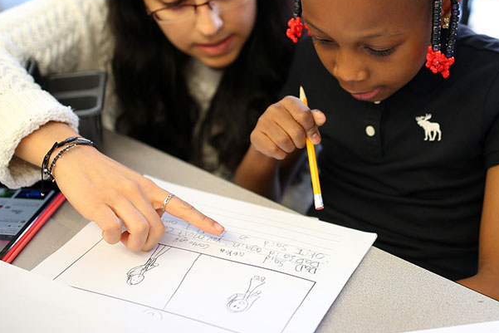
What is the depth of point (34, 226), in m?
0.87
